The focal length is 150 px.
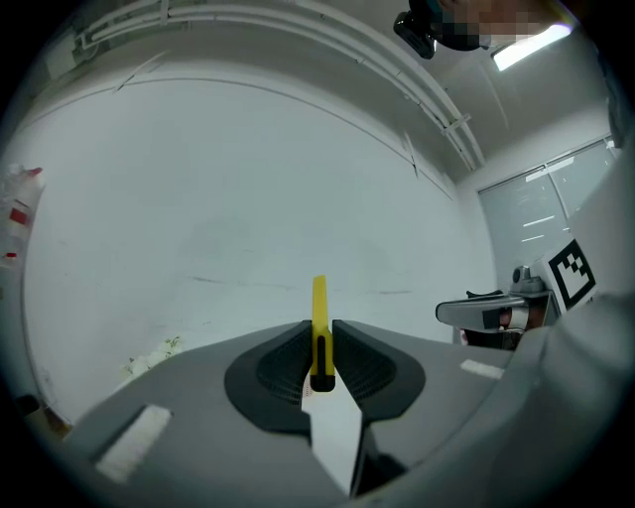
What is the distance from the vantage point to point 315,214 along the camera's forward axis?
0.57 metres

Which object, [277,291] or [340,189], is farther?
[340,189]

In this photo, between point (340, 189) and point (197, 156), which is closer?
point (197, 156)

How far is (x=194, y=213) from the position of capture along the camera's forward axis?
390mm

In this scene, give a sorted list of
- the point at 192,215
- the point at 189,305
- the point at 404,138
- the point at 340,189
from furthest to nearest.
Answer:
1. the point at 404,138
2. the point at 340,189
3. the point at 192,215
4. the point at 189,305

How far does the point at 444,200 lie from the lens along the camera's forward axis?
1.29m

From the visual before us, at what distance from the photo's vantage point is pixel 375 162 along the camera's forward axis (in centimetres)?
83.0

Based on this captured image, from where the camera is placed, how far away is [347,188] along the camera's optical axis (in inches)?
26.60

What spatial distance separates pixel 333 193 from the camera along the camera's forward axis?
2.076 feet

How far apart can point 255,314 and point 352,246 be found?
0.45 meters

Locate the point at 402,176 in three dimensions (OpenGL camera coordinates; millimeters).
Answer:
(617, 562, -950)

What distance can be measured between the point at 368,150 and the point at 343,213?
570 mm

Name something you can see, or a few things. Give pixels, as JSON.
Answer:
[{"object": "utility knife", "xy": [317, 316]}]

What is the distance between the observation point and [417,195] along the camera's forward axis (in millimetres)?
989

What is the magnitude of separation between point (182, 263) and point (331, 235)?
1.717 feet

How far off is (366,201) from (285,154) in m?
0.44

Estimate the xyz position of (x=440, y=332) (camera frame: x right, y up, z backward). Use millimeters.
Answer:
(907, -602, -857)

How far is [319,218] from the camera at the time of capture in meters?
0.58
